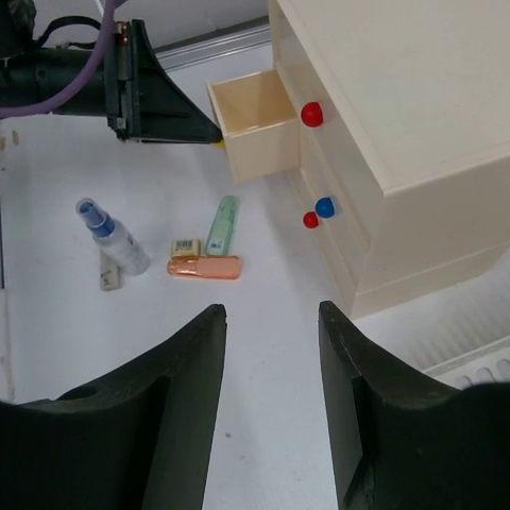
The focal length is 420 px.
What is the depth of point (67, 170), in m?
0.567
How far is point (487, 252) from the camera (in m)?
0.401
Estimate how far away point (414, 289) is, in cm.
43.1
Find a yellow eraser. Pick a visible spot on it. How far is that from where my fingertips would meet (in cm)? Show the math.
Where the fingertips would meet: at (272, 312), depth ≈ 14.9 cm
Yellow eraser: at (189, 247), depth ≈ 49.2 cm
Ahead = object depth - fingertip depth = 49.2 - 14.9 = 34.3 cm
Right of the fingertips ≈ -10.8 cm
Down from the fingertips ≈ -3.2 cm
Straight-line distance = √(ahead² + right² + down²) = √(34.3² + (-10.8)² + (-3.2)²) = 36.1 cm
